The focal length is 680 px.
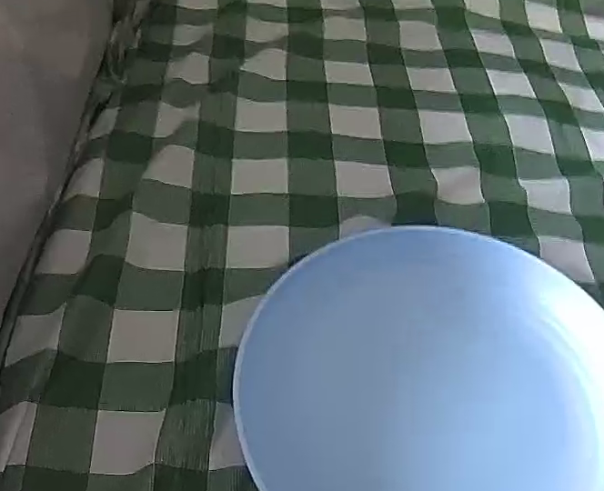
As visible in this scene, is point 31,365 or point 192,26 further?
point 192,26

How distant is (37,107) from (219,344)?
152 millimetres

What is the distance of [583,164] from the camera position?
0.43 m

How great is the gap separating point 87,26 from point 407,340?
27.2cm

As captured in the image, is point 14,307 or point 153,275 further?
point 153,275

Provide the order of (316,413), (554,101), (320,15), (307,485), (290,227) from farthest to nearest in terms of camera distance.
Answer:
(320,15) → (554,101) → (290,227) → (316,413) → (307,485)

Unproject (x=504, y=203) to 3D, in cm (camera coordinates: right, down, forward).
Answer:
(12.3, -2.9, 40.2)

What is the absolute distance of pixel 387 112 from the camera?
1.481 ft

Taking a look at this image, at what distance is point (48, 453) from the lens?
0.865 feet

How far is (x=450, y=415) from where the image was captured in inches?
11.63

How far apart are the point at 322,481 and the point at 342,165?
0.684ft

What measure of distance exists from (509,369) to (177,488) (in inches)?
6.55

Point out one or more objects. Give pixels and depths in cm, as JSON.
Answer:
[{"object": "green-and-white checked cloth", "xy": [352, 65], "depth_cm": 48.7}, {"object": "empty light-blue plate", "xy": [443, 411], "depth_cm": 29.6}]

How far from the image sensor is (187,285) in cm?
33.9

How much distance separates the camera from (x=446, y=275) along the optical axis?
340mm

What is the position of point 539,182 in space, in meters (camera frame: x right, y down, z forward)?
(0.152, -0.045, 0.418)

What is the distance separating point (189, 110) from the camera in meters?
0.43

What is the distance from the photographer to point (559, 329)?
1.065 ft
